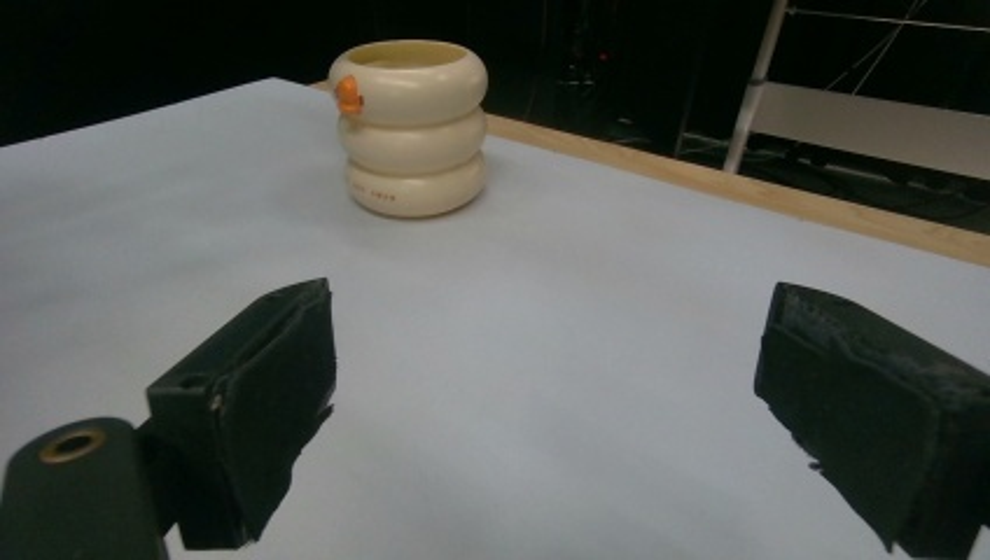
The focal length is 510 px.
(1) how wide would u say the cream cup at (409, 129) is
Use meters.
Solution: ~0.096 m.
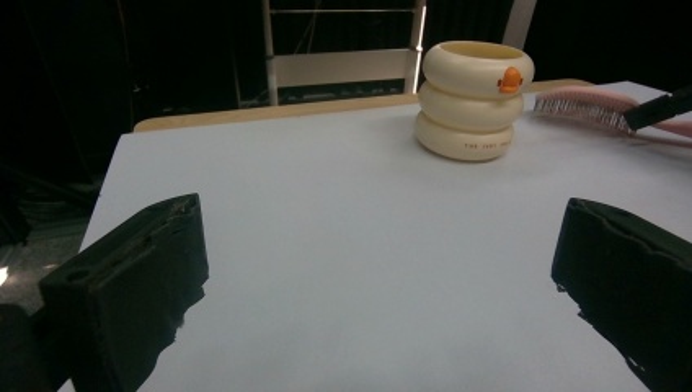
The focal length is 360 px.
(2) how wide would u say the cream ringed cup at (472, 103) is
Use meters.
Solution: ~0.101 m.
